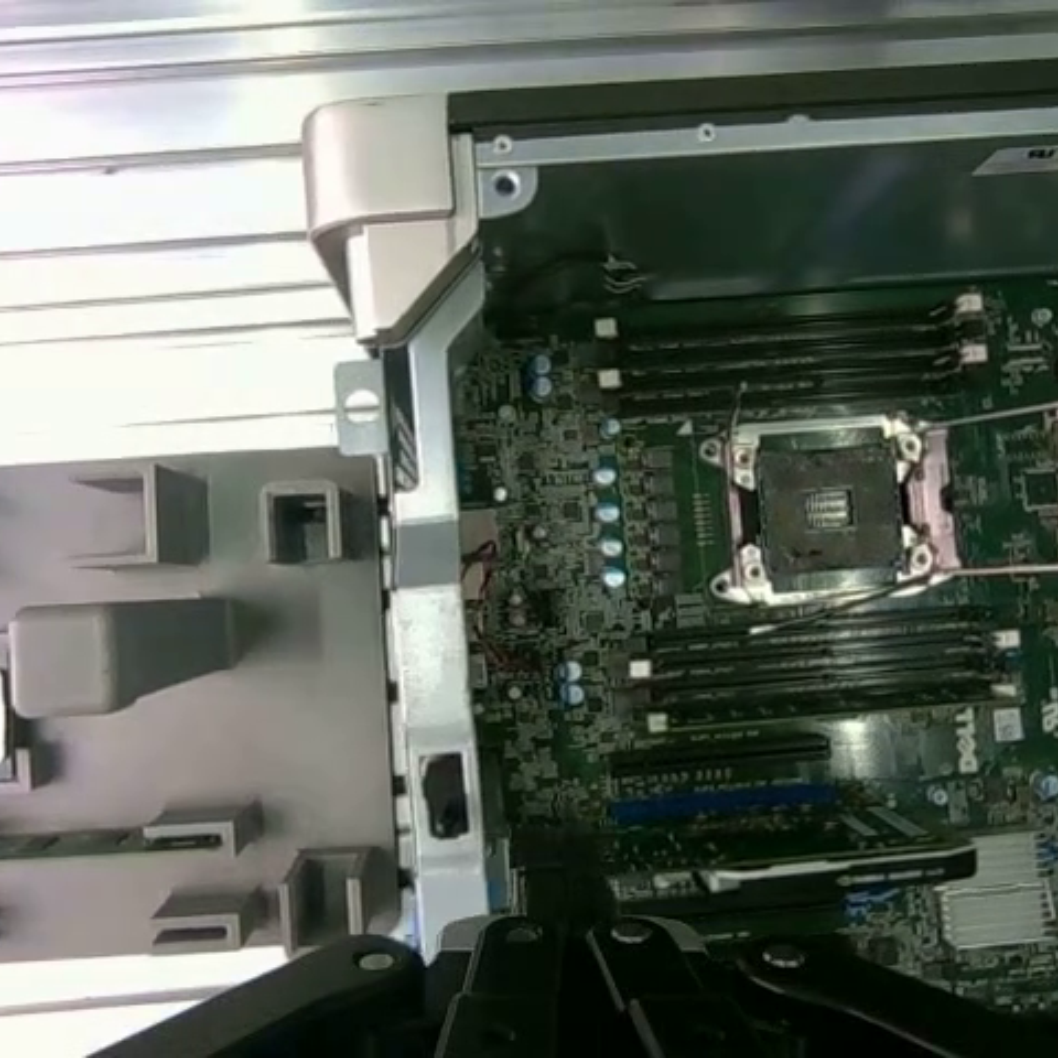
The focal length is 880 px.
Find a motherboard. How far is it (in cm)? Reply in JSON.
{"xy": [814, 560], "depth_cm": 35.8}
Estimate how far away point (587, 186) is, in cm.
23.3
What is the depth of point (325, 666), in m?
0.37
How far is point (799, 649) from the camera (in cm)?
35.9
